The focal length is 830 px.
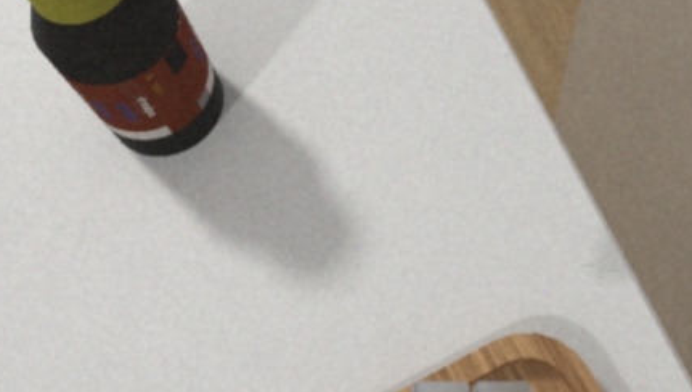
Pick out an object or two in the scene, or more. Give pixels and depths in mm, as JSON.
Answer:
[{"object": "bottle", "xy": [116, 32], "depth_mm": 243}]

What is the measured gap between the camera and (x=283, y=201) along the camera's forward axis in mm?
295

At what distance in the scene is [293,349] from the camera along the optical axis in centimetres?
27.5

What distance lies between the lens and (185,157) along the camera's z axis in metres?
0.31

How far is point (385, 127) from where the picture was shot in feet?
0.98
